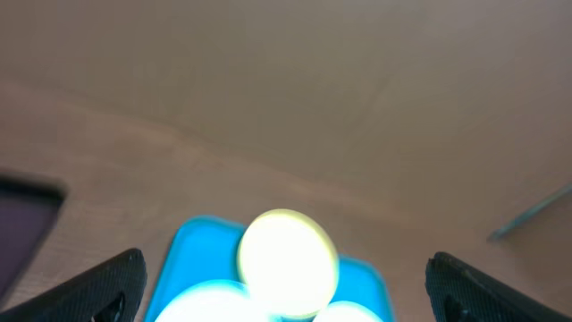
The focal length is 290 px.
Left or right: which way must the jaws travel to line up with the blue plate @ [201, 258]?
left
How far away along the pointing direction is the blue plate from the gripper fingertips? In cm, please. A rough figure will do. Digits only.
28
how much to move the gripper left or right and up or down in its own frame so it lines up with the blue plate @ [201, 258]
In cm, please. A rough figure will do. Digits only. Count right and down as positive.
-14, 27
